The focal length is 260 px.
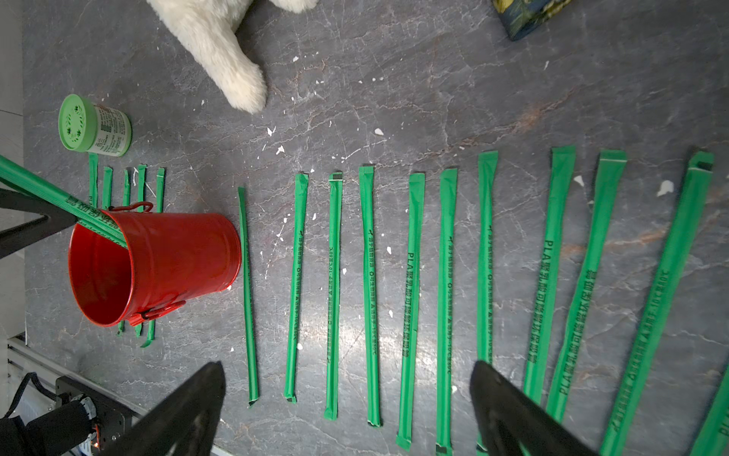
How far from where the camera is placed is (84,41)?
405 mm

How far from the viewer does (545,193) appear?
0.20 m

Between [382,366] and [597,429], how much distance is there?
165 millimetres

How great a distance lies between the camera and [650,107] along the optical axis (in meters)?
0.17

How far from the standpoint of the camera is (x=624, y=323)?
183mm

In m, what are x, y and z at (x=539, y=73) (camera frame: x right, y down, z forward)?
(0.145, -0.111, 0.196)

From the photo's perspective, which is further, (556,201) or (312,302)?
(312,302)

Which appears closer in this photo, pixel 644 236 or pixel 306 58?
pixel 644 236

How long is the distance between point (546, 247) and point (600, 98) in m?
0.11

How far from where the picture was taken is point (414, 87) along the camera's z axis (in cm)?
22.9

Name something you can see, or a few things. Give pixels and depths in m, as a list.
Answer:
- green-lidded jar (93, 126): 0.327 m

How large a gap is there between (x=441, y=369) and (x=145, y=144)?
45.5cm

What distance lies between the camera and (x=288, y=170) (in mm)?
278

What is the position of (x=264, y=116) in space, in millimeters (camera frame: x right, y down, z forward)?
(-98, -117, 287)

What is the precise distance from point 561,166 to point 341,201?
0.593 ft

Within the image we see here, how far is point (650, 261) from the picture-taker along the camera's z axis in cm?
17.7

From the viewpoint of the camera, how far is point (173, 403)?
64 mm

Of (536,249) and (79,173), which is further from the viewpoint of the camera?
(79,173)
